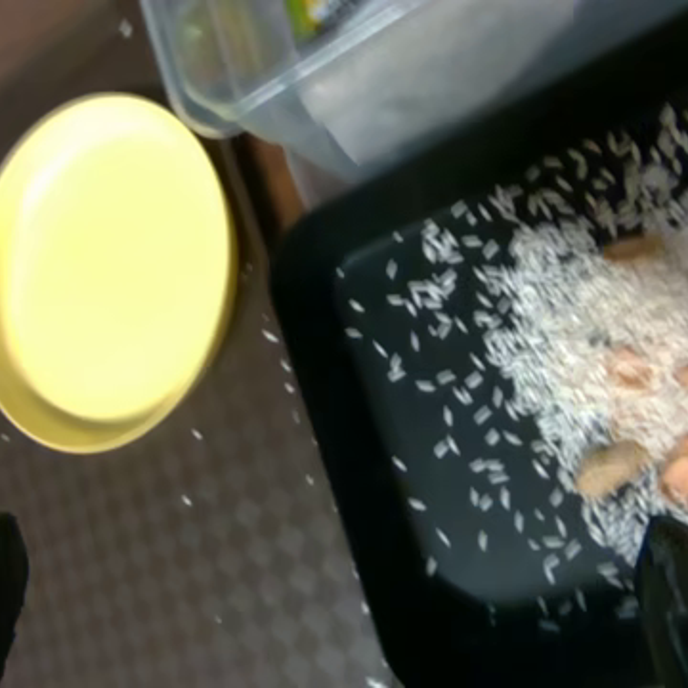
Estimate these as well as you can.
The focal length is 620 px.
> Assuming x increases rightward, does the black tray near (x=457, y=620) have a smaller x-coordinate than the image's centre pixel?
No
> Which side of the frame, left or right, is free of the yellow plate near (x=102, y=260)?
Right
